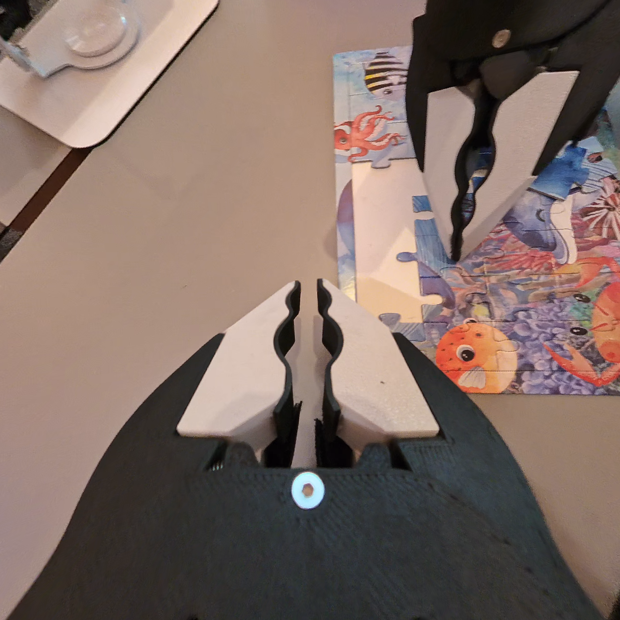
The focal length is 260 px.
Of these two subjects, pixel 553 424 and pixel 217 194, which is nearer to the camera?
pixel 553 424

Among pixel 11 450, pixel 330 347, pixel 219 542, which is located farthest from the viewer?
pixel 11 450

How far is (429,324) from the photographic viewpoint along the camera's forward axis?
7.41 inches

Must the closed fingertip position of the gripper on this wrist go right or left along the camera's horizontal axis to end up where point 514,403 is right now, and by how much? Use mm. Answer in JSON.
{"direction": "right", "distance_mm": 137}

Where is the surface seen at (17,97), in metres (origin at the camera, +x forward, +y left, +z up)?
(0.261, 0.293, 0.213)

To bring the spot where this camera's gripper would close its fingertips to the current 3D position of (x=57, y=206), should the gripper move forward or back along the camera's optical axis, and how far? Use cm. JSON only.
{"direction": "forward", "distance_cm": 8.4}

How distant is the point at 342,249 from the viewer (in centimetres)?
20.5

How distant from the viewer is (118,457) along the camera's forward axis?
2.30 inches

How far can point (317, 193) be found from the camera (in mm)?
217

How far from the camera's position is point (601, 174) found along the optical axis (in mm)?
199

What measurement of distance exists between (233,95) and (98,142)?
0.13m

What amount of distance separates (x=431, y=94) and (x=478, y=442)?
0.17m

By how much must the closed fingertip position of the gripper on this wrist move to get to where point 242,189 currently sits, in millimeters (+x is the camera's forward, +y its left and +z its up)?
(72, 58, 88)

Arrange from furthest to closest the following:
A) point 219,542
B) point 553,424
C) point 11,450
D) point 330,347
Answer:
1. point 11,450
2. point 553,424
3. point 330,347
4. point 219,542

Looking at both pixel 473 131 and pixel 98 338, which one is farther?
pixel 98 338

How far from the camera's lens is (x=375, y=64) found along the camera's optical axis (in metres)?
0.24

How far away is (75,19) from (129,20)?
57mm

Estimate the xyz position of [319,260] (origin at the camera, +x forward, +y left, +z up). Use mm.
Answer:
(205, -7, 39)

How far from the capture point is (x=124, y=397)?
0.20 m

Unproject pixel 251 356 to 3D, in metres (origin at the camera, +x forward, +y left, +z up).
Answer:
(0.085, 0.019, -0.015)

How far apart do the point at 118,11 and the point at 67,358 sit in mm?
344

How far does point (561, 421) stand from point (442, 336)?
89 millimetres

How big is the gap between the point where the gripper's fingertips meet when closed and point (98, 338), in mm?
183

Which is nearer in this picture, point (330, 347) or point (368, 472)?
point (368, 472)

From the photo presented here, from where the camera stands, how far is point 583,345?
0.18 m

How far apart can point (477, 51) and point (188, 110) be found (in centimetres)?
23.7

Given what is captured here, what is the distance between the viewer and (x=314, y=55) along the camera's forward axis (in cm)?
24.4
